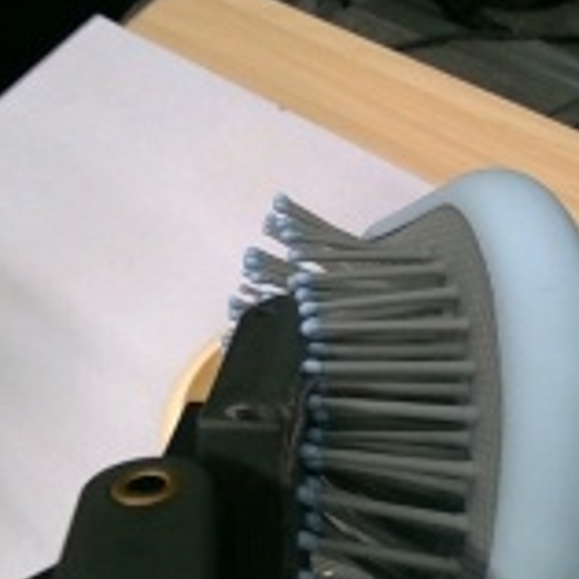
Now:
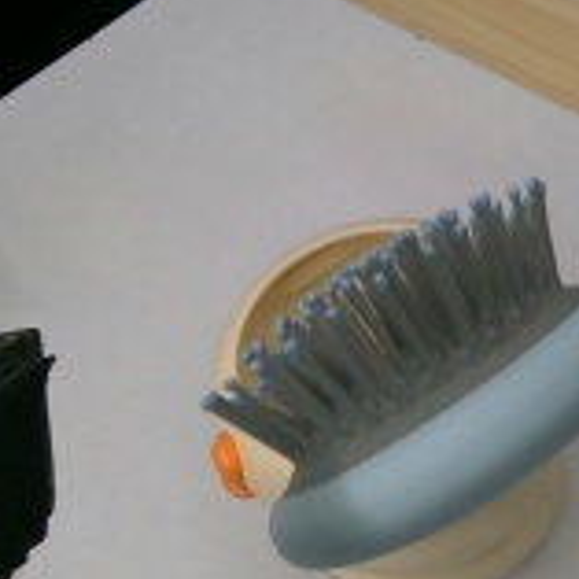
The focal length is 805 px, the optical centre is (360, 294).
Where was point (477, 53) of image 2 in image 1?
[331, 115]
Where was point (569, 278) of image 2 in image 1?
hidden
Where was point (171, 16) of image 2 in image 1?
[55, 90]
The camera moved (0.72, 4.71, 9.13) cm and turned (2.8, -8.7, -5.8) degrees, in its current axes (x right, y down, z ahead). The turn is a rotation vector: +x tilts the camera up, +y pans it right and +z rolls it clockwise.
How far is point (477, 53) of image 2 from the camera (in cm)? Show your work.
In image 1: (331, 115)
Lens distortion: small
With the camera's turn undone = (331, 115) rotated by (-2.8, 8.7, 5.8) degrees = (469, 159)
Disparity in y = 159 - 53 = 106 px
Pixels from centre = 159 - 294 = -135 px
Depth = (focal length * move down - pixels from centre * move ahead) / disparity = (805 * 4.71 - (-135) * 9.13) / 106 = (3791.55 - (-1232.55)) / 106 = 5024.1 / 106 = 47.4 cm
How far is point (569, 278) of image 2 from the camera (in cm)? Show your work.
In image 1: hidden, so can't triangulate
Depth ≈ 34.2 cm
